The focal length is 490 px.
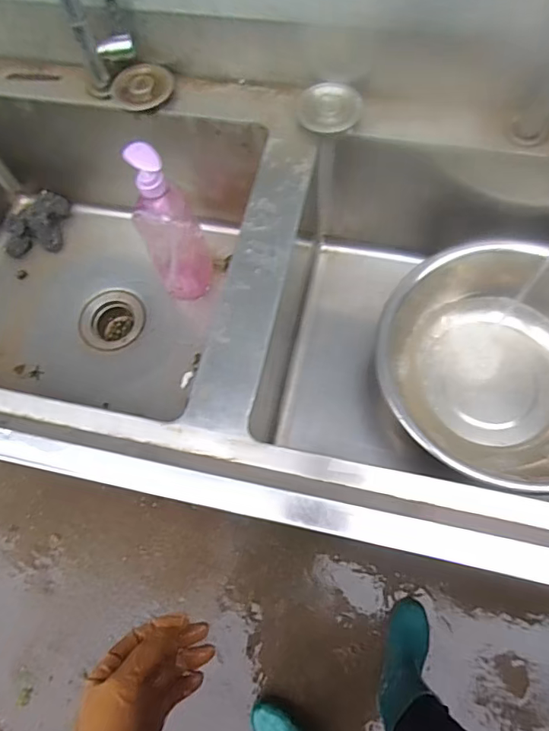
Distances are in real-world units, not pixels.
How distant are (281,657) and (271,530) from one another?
0.263 m

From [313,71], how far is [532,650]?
118.8 cm

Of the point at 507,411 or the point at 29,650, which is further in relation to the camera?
the point at 29,650

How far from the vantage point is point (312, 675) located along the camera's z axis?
41.46 inches

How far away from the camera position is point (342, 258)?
83.3 centimetres

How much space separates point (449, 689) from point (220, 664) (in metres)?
0.486

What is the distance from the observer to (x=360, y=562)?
3.709 ft

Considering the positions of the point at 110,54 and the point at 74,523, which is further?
the point at 74,523

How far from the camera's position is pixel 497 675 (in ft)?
3.419

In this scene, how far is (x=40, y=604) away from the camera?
1116 mm

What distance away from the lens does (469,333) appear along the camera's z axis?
29.58 inches

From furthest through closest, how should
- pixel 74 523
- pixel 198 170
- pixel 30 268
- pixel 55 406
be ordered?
pixel 74 523 > pixel 30 268 > pixel 198 170 > pixel 55 406

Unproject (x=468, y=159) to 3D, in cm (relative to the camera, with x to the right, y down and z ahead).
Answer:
(27.2, -28.8, 69.2)

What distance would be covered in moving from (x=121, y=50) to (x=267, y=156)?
0.239 meters

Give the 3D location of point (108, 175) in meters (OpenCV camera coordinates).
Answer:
(-0.303, -0.348, 0.901)

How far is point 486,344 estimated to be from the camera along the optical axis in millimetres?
744

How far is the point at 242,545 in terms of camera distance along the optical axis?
115.4 centimetres

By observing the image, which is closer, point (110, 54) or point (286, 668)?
point (110, 54)

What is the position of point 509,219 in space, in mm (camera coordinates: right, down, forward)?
(345, -213, 723)

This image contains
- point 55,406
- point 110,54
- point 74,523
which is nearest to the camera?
point 55,406

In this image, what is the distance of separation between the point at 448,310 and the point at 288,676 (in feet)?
2.777

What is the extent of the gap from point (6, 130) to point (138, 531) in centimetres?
86.5

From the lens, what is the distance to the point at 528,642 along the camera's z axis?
106.1 centimetres
